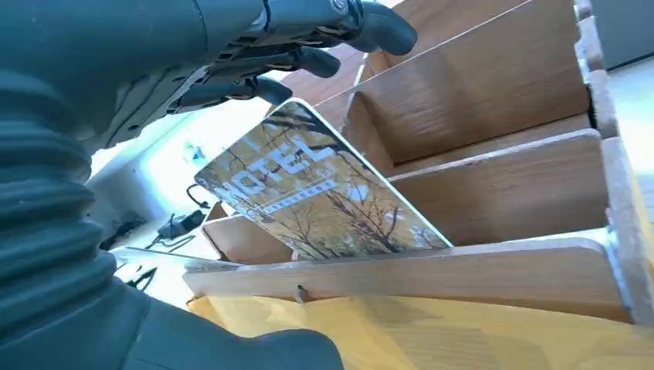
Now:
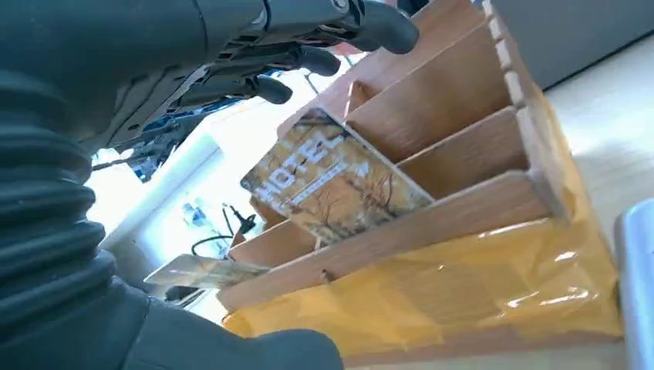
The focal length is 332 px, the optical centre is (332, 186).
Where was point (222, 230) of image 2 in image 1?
hidden
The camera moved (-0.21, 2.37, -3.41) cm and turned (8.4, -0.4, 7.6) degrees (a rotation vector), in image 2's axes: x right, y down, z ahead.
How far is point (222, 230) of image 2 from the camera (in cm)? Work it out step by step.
Match in image 1: hidden, so can't triangulate
Depth by eye ≈ 96.8 cm
